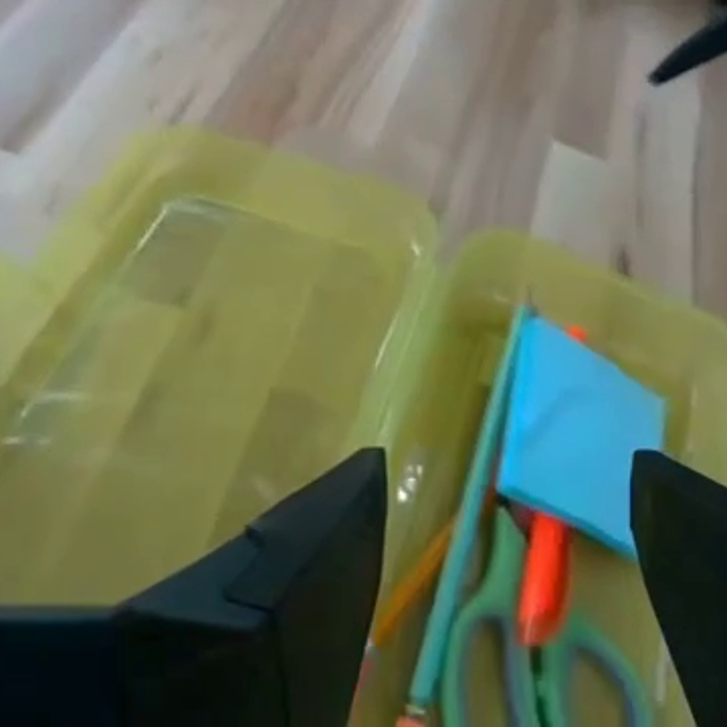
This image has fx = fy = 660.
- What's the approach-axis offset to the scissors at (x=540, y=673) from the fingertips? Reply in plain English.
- For the fingertips to be even with the scissors at (x=540, y=673), the arm must advance 0.083 m.
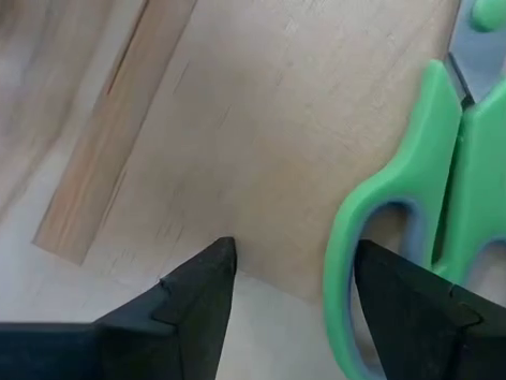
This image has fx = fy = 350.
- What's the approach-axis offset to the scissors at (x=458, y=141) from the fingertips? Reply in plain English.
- For the fingertips to be even with the scissors at (x=458, y=141), the arm must advance 0.009 m.
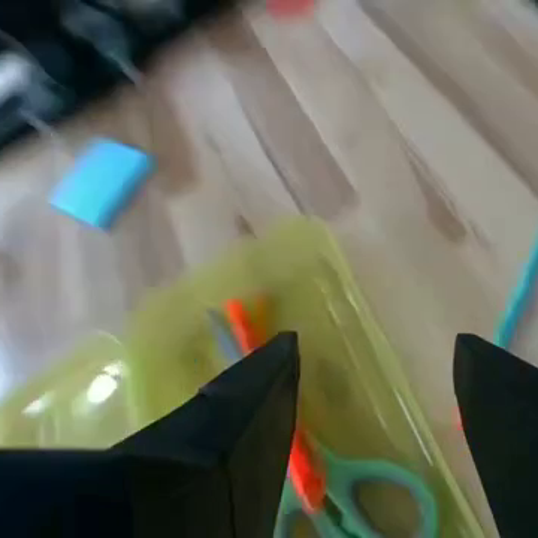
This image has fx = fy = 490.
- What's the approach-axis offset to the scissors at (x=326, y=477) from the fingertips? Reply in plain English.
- For the fingertips to be even with the scissors at (x=326, y=477), the arm must advance 0.095 m.
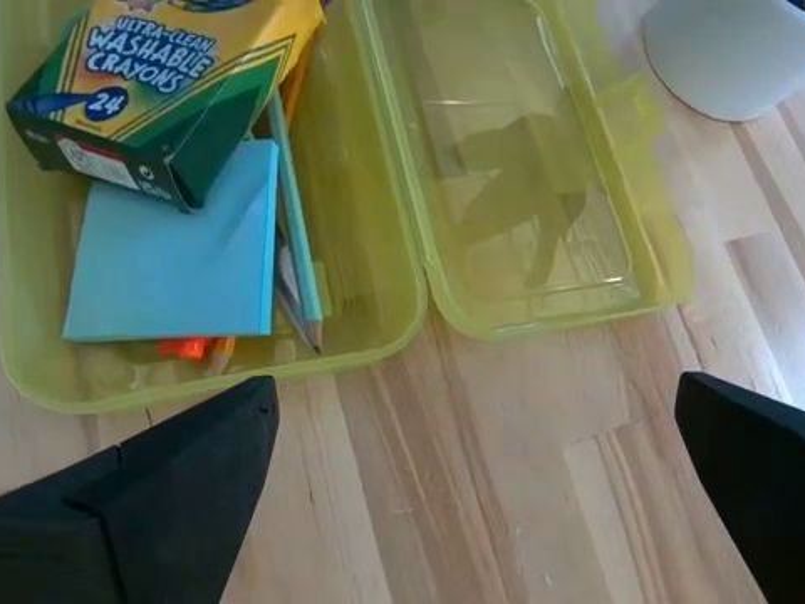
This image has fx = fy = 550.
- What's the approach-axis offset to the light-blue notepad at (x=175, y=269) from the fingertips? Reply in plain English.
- For the fingertips to be even with the light-blue notepad at (x=175, y=269), the arm must advance 0.093 m.
